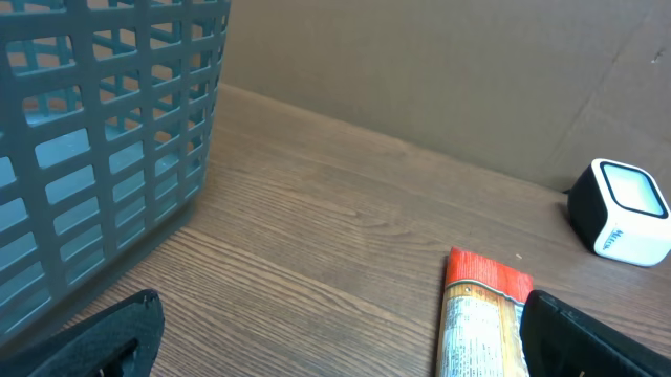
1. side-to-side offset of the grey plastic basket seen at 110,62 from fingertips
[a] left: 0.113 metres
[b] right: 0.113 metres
[a]
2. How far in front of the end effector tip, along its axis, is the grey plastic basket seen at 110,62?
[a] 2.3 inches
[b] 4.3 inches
[b]
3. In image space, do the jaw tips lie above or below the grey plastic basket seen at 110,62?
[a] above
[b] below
[b]
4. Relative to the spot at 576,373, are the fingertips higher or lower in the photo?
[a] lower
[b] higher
[b]
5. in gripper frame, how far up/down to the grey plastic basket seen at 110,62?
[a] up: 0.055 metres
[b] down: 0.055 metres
[a]
